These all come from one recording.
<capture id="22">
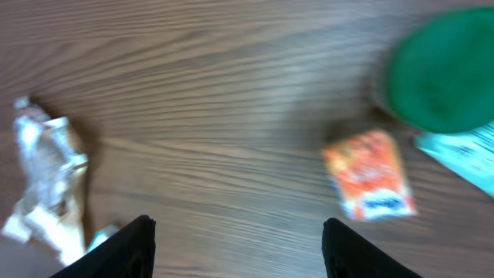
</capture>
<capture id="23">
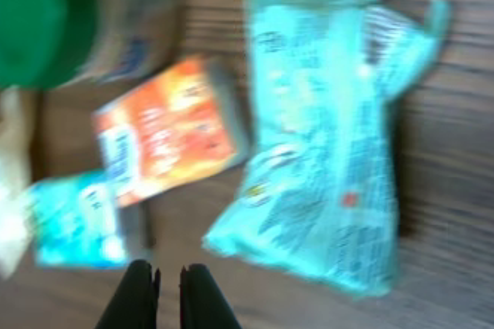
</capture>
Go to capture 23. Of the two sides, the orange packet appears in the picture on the left.
